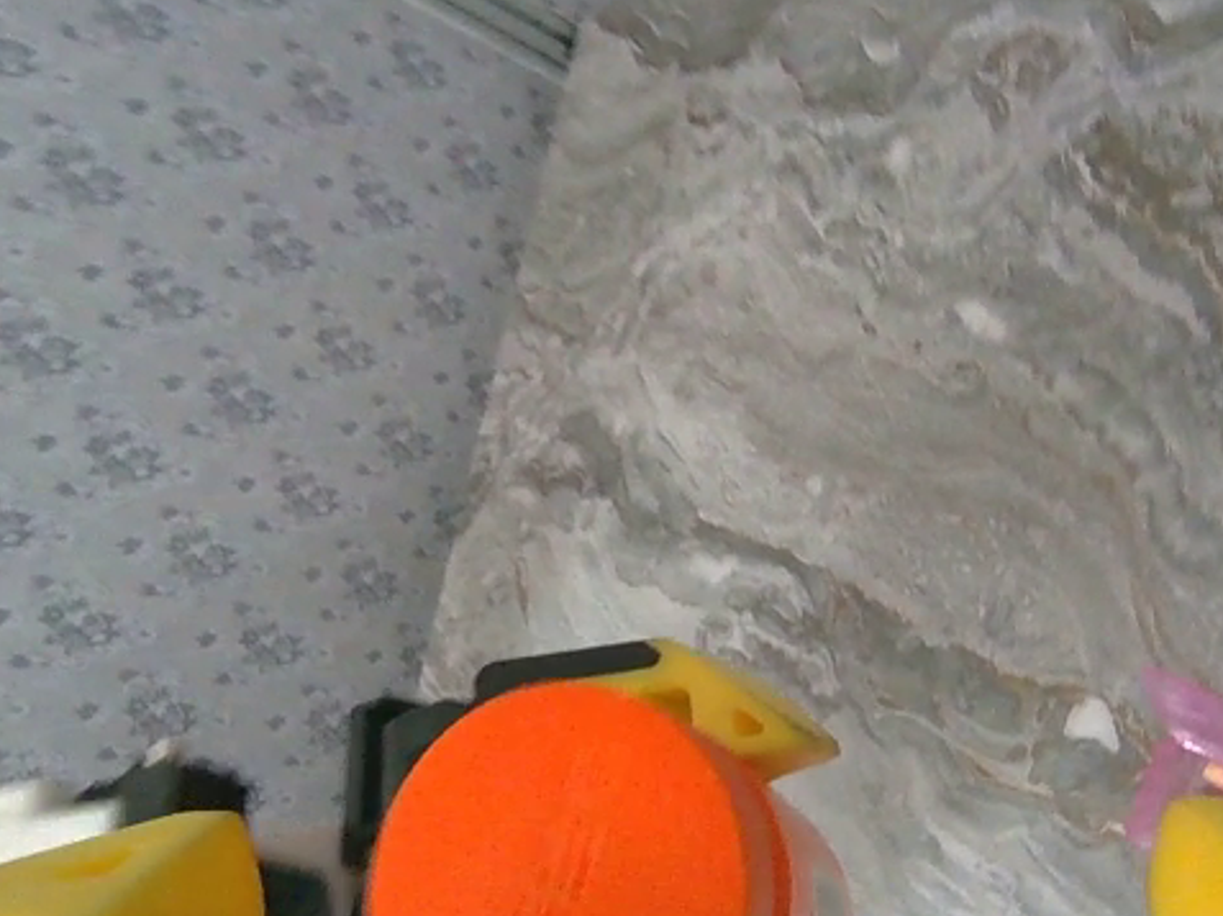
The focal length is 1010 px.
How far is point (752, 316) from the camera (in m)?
0.566
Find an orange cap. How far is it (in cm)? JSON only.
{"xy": [573, 881], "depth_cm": 11.9}
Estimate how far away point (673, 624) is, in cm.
56.0
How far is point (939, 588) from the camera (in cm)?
43.5
